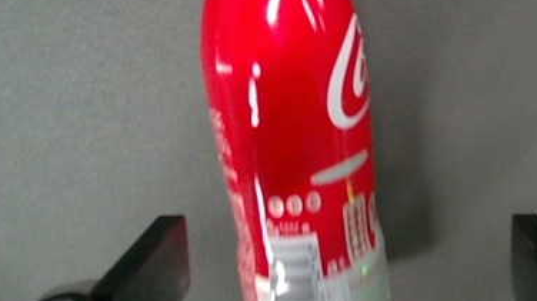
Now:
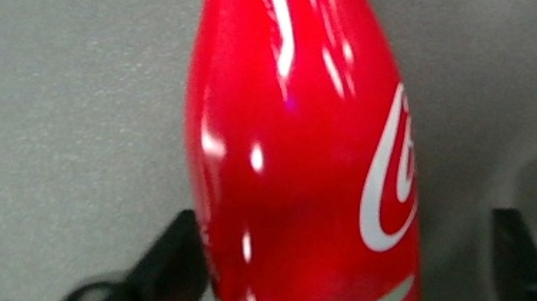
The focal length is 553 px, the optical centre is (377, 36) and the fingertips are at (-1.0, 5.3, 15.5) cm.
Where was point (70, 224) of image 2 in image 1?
[100, 140]
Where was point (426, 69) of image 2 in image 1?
[376, 10]
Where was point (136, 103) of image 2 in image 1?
[153, 42]
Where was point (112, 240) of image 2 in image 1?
[134, 152]
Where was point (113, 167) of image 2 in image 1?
[135, 93]
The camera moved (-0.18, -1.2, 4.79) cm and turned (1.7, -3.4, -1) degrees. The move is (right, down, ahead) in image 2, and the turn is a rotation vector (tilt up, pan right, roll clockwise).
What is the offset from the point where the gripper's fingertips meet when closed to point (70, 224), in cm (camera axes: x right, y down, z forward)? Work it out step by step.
Same point in image 1: (100, 140)
Lens distortion: small
Without the rotation = (100, 140) rotated by (-1.7, 3.4, 1) degrees = (137, 150)
Shift in y = 150 - 224 = -74 px
Pixels from centre = 150 - 36 = 114 px
Depth = (focal length * move down - pixels from centre * move ahead) / shift = (553 * (-1.2) - 114 * 4.79) / (-74) = (-663.6 - 546.06) / (-74) = -1209.66 / (-74) = 16.3 cm
Right of the camera: about -9.1 cm
Down from the camera: about 5.7 cm
Offset = (right, down, depth) - fingertips = (-9.1, 5.7, 16.3) - (-1.0, 5.3, 15.5) = (-8.1, 0.4, 0.8) cm
Would the fingertips close on that exact spot? no
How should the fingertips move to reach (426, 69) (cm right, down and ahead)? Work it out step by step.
Same point in image 1: (376, 10)
Lens distortion: small
Without the rotation = (376, 10) rotated by (-1.7, 3.4, 1) degrees = (409, 27)
Shift in y = 27 - 69 = -42 px
Pixels from centre = 27 - 36 = -9 px
Depth = (focal length * move down - pixels from centre * move ahead) / shift = (553 * (-1.2) - (-9) * 4.79) / (-42) = (-663.6 - (-43.11)) / (-42) = -620.49 / (-42) = 14.8 cm
Right of the camera = (x - centre x) * depth / focal length = (426 - 377) * 14.8 / 553 = 1.3 cm
Down from the camera = (y - centre y) * depth / focal length = (69 - 36) * 14.8 / 553 = 0.9 cm
Offset = (right, down, depth) - fingertips = (1.3, 0.9, 14.8) - (-1.0, 5.3, 15.5) = (2.3, -4.4, -0.7) cm
Would the fingertips close on that exact spot? no
